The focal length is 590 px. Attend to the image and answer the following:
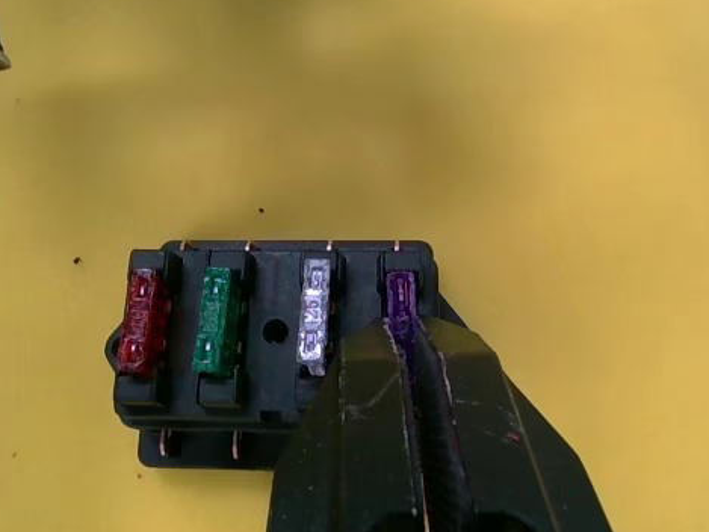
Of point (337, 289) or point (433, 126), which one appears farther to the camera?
point (433, 126)

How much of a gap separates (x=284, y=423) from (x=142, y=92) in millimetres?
106

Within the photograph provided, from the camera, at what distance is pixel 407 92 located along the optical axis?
17.0cm

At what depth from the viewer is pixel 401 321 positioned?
102 mm

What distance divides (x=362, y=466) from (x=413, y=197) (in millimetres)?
107

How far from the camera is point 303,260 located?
12.4 centimetres

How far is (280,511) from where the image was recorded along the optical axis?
6.0cm

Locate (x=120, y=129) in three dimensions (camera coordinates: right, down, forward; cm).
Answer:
(-6.6, -3.8, 16.6)

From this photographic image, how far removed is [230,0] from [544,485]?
16.8 cm

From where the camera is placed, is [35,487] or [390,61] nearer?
[35,487]

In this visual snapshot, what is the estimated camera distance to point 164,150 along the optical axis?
164 millimetres

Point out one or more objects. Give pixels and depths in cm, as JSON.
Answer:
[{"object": "box", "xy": [277, 345], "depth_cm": 12.7}]

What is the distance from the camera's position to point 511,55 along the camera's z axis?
6.82 inches

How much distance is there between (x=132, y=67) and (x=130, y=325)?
0.088 m

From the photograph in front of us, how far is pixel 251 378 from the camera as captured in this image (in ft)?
0.411

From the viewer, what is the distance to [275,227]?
15.8 centimetres

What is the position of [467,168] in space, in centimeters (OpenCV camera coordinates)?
(3.1, -2.7, 16.2)
